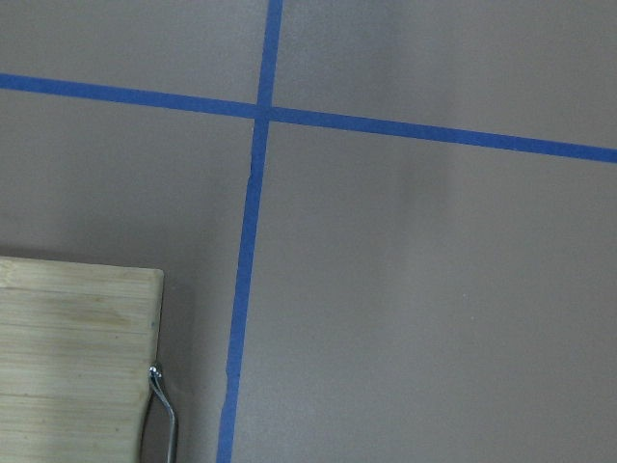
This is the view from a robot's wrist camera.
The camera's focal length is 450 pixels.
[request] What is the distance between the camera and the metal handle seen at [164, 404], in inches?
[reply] 11.9 in
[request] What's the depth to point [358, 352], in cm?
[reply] 31.9 cm
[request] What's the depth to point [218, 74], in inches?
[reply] 12.4 in
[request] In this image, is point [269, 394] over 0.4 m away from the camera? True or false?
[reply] false
